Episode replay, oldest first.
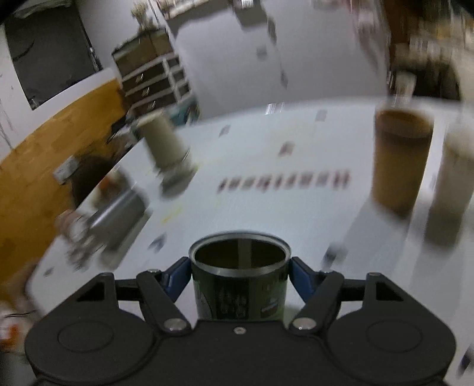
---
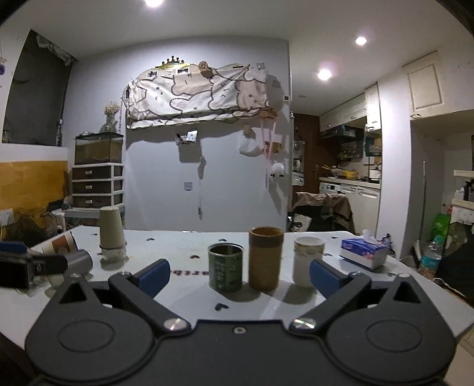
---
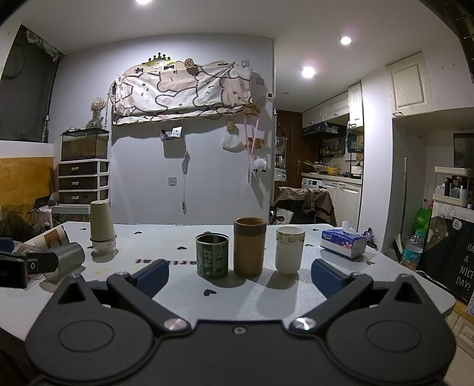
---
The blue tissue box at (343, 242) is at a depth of 0.550 m.
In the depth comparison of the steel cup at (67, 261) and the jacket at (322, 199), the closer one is the steel cup.
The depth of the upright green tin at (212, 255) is 0.439 m.
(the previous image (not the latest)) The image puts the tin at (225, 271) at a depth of 0.410 m.
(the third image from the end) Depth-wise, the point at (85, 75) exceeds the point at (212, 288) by 0.896 m.
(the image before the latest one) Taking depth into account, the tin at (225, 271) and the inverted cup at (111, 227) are 0.323 m apart.
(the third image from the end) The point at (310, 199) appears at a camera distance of 0.294 m.
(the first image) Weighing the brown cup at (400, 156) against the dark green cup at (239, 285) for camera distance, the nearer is the dark green cup.
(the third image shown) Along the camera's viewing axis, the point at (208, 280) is 0.439 m out.
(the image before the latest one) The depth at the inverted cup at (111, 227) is 0.495 m.
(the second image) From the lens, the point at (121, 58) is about 1.195 m away.
